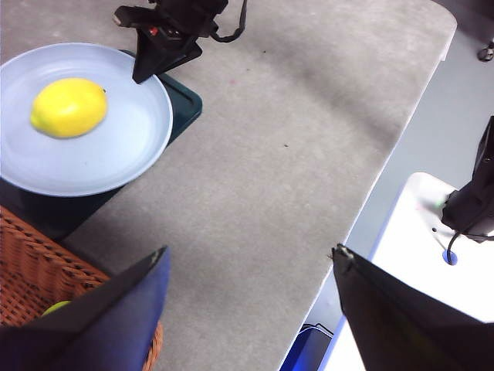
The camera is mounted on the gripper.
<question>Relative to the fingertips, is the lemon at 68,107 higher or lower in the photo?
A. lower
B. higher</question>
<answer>B. higher</answer>
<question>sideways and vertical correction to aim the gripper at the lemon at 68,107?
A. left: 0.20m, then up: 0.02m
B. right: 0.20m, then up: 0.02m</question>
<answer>A. left: 0.20m, then up: 0.02m</answer>
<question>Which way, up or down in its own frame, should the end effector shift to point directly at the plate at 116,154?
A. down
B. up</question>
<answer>A. down</answer>
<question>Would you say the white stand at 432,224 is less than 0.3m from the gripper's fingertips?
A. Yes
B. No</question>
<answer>B. No</answer>
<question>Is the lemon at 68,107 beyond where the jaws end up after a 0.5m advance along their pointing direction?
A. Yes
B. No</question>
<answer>B. No</answer>
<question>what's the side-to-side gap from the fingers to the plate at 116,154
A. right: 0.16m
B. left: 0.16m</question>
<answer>B. left: 0.16m</answer>
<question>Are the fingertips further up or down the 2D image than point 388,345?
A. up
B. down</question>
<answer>A. up</answer>
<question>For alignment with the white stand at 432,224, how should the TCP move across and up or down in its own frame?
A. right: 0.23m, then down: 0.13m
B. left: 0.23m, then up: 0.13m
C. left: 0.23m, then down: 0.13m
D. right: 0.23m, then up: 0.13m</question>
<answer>A. right: 0.23m, then down: 0.13m</answer>
